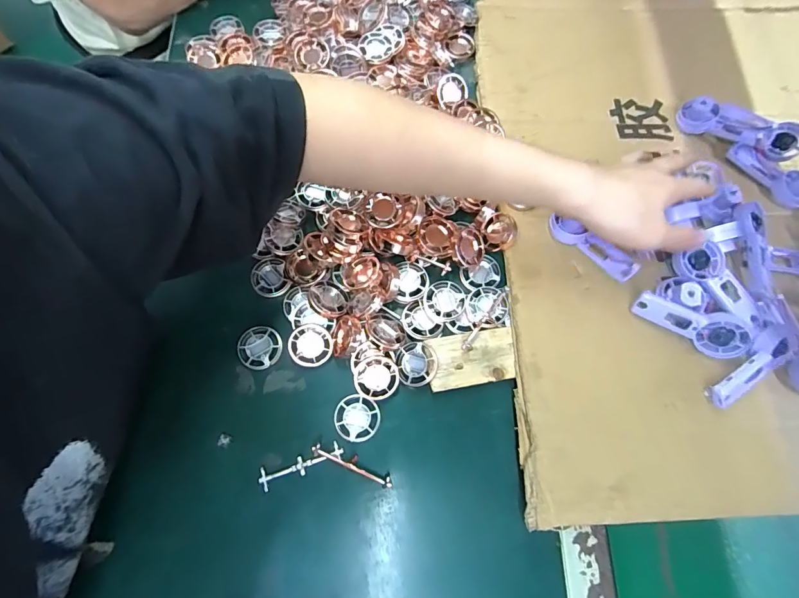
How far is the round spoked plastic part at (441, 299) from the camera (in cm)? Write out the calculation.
Edges: (421, 302), (464, 302)
Actual size ≈ 4.0 cm
Size in the image = 464 - 421 = 43 px
Focal length ≈ 410 px
Depth = focal length × actual size / size in the image = 410 × 4.0 / 43 = 38.1 cm
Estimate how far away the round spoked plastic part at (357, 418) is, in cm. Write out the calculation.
Edges: (357, 394), (357, 442)
Actual size ≈ 4.2 cm
Size in the image = 442 - 394 = 48 px
Depth = focal length × actual size / size in the image = 410 × 4.2 / 48 = 35.9 cm
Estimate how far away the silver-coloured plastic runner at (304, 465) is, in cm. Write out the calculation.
Edges: (258, 482), (338, 446)
Actual size ≈ 7.5 cm
Size in the image = √((338 - 258)² + (482 - 446)²) = 88 px
Depth = focal length × actual size / size in the image = 410 × 7.5 / 88 = 34.9 cm
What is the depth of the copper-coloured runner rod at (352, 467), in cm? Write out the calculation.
Edges: (312, 447), (392, 483)
Actual size ≈ 7.4 cm
Size in the image = √((392 - 312)² + (483 - 447)²) = 88 px
Depth = focal length × actual size / size in the image = 410 × 7.4 / 88 = 34.5 cm
